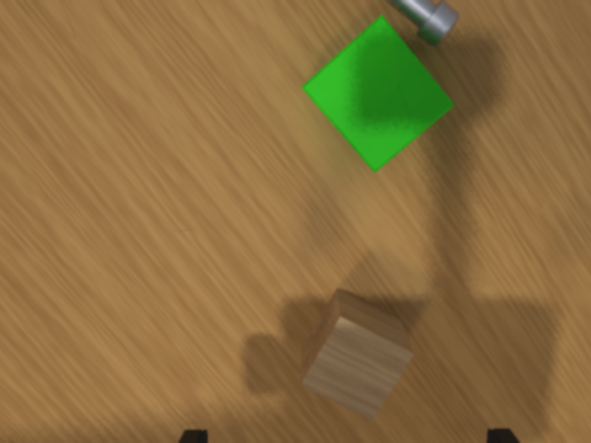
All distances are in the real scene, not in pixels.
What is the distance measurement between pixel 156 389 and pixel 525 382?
0.553 feet

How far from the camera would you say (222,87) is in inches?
8.90

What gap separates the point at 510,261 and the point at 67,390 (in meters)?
0.208

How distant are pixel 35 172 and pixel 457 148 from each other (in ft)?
0.582

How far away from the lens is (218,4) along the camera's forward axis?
8.63 inches

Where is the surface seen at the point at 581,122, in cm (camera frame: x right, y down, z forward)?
(11.8, -4.1, 22.4)

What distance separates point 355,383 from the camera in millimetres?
217

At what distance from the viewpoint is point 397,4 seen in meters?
0.208

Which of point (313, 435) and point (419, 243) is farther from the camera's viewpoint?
point (313, 435)

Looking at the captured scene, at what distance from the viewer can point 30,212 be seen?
24.0cm

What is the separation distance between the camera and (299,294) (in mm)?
244

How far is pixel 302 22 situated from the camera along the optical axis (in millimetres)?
220

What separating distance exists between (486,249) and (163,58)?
0.516 ft

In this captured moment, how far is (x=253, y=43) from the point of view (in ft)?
0.728

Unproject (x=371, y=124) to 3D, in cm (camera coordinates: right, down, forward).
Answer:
(2.8, -3.6, 20.4)
